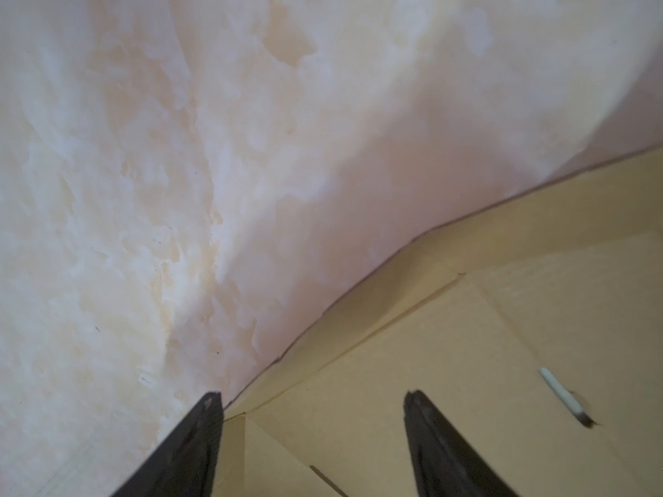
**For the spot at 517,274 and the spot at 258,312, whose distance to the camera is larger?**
That would be the spot at 258,312.

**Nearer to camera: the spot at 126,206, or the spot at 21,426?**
That's the spot at 126,206.

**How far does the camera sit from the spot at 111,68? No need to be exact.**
I'd say 12 cm.

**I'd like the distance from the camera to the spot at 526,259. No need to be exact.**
It's 12 cm away.

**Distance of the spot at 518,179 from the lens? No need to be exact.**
Close to 11 cm.

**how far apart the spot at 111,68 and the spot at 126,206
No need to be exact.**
About 6 cm.

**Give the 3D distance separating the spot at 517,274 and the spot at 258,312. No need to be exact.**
Estimated: 12 cm.

